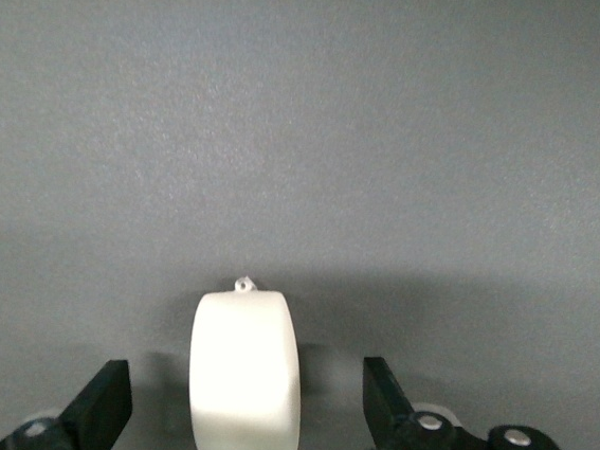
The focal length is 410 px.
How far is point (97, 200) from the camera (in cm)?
16.8
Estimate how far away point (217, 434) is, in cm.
14.2
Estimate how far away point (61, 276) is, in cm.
16.9
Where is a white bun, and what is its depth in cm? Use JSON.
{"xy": [246, 380], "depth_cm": 14.2}
